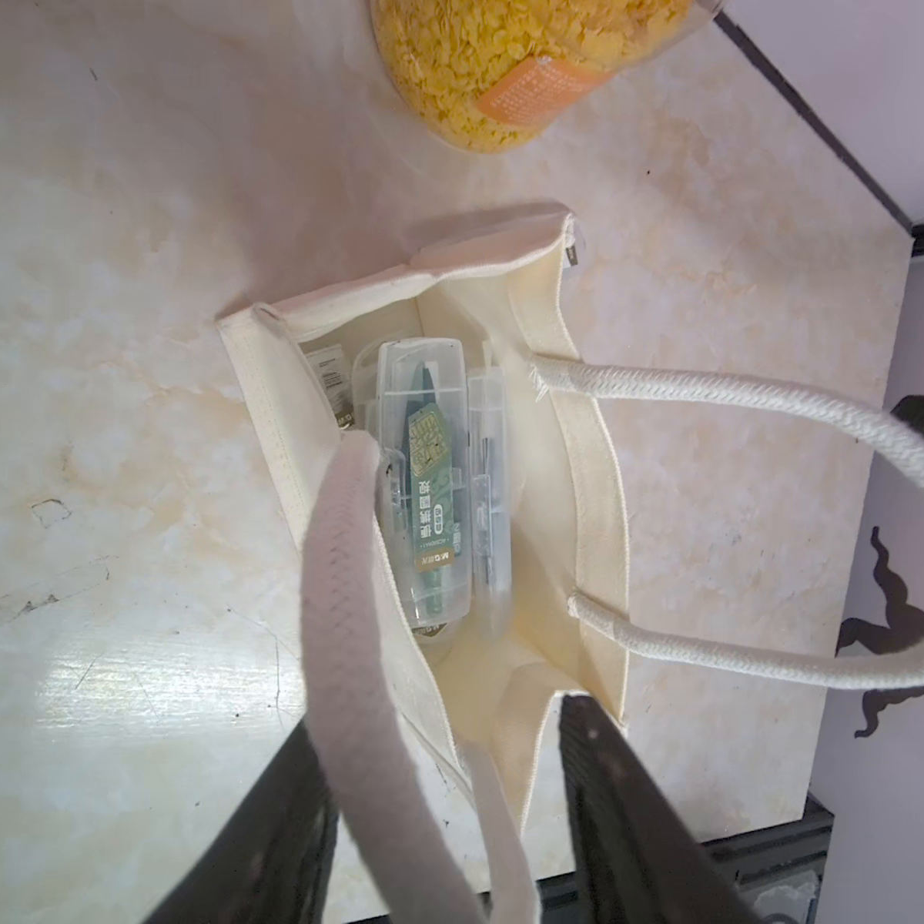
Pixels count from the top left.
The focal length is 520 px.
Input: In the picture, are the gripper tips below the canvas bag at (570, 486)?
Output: Yep.
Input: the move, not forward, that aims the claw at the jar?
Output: 0.025 m to the right and 0.130 m up.
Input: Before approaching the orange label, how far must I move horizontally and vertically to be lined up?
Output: About 0.051 m to the right and 0.122 m up.
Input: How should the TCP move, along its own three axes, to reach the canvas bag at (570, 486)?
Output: The TCP reaches the canvas bag at (570, 486) after a tool-frame translation of 0.060 m to the right, 0.038 m down and 0.147 m forward.
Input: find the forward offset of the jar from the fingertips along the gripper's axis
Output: 0.253 m along the approach axis.
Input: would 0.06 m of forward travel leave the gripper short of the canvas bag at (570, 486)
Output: Yep
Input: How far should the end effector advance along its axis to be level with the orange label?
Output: Roughly 0.251 m ahead of the tips.
